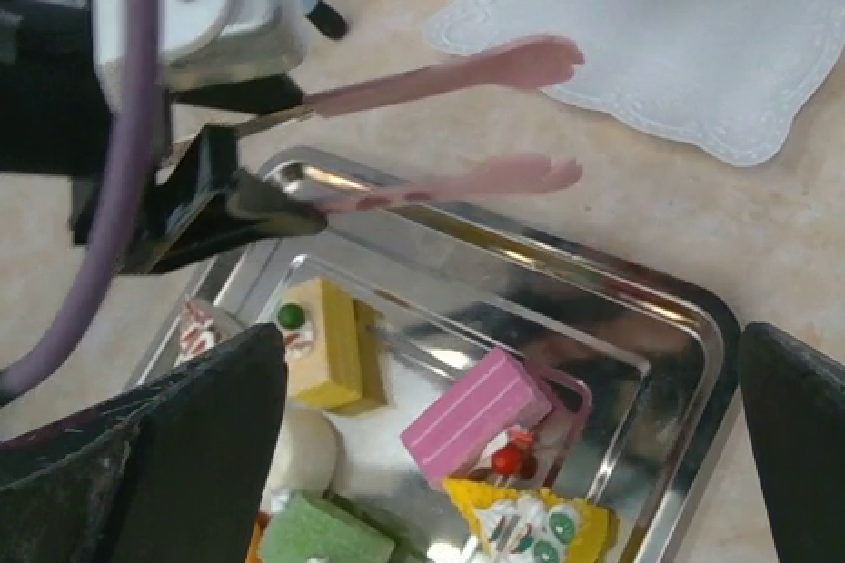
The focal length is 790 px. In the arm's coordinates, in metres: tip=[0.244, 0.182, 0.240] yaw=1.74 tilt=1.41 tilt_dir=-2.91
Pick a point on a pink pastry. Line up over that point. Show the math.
Pink pastry: pixel (497, 400)
Going straight down, the gripper lands at: (729, 533)
Offset right in the picture ≈ -0.094 m
Offset up in the picture ≈ 0.061 m
Picture right, in the arm's axes = (cos(yaw), sin(yaw)) = (cos(1.74), sin(1.74)) = (-0.168, 0.986)
Picture up, in the arm's axes = (-sin(yaw), cos(yaw)) = (-0.986, -0.168)
Move = offset right × picture right + offset up × picture up = -0.094 × (-0.168, 0.986) + 0.061 × (-0.986, -0.168) = (-0.044, -0.103) m
New position = tip + move = (0.244, 0.182) + (-0.044, -0.103) = (0.200, 0.079) m
Distance to move = √((-0.044)² + (-0.103)²) = 0.112 m
Already lined up (within 0.02 m)? 0.112 ≥ 0.02, so no
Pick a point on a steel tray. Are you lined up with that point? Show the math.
Steel tray: pixel (477, 284)
Going straight down, the gripper lands at: (729, 533)
Offset right in the picture ≈ -0.120 m
Offset up in the picture ≈ 0.137 m
Picture right, in the arm's axes = (cos(yaw), sin(yaw)) = (cos(1.74), sin(1.74)) = (-0.168, 0.986)
Picture up, in the arm's axes = (-sin(yaw), cos(yaw)) = (-0.986, -0.168)
Move = offset right × picture right + offset up × picture up = -0.120 × (-0.168, 0.986) + 0.137 × (-0.986, -0.168) = (-0.115, -0.141) m
New position = tip + move = (0.244, 0.182) + (-0.115, -0.141) = (0.129, 0.041) m
Distance to move = √((-0.115)² + (-0.141)²) = 0.182 m
Lined up (within 0.02 m)? 0.182 ≥ 0.02, so no
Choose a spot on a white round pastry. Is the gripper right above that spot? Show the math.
White round pastry: pixel (304, 460)
Going straight down, the gripper lands at: (729, 533)
Offset right in the picture ≈ -0.207 m
Offset up in the picture ≈ 0.046 m
Picture right, in the arm's axes = (cos(yaw), sin(yaw)) = (cos(1.74), sin(1.74)) = (-0.168, 0.986)
Picture up, in the arm's axes = (-sin(yaw), cos(yaw)) = (-0.986, -0.168)
Move = offset right × picture right + offset up × picture up = -0.207 × (-0.168, 0.986) + 0.046 × (-0.986, -0.168) = (-0.011, -0.212) m
New position = tip + move = (0.244, 0.182) + (-0.011, -0.212) = (0.233, -0.030) m
Distance to move = √((-0.011)² + (-0.212)²) = 0.212 m
Lined up (within 0.02 m)? 0.212 ≥ 0.02, so no
